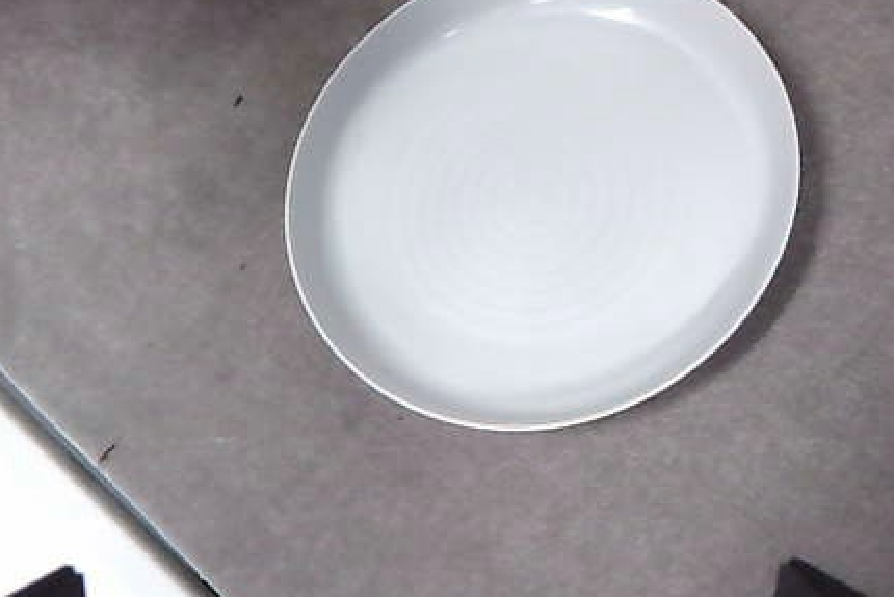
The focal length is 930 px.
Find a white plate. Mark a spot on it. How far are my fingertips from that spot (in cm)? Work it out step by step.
Where the fingertips would meet: pixel (437, 592), depth: about 12.3 cm
White plate: pixel (541, 198), depth: about 35.1 cm
Ahead = object depth - fingertip depth = 35.1 - 12.3 = 22.8 cm
Right of the fingertips: about 4.1 cm
Down from the fingertips: about -9.3 cm
Distance = sqrt(ahead^2 + right^2 + down^2) = sqrt(22.8^2 + 4.1^2 + (-9.3)^2) = 25.0 cm
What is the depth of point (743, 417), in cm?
31.4
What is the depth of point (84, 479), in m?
0.378
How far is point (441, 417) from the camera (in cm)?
32.6
